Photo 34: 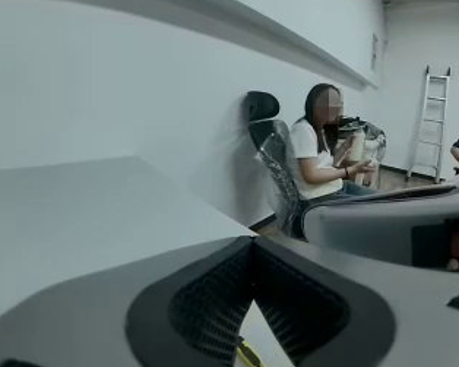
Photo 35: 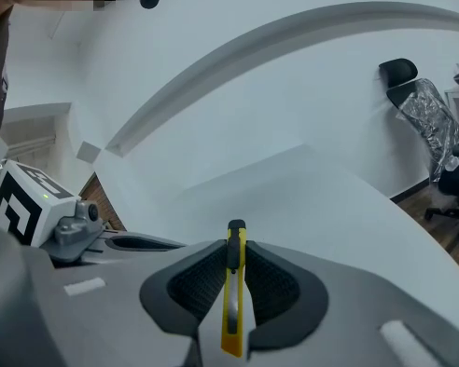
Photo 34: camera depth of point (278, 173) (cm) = 113.8
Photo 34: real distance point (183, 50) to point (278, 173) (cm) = 76.3
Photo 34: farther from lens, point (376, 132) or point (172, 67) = point (376, 132)
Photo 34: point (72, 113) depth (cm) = 67.7
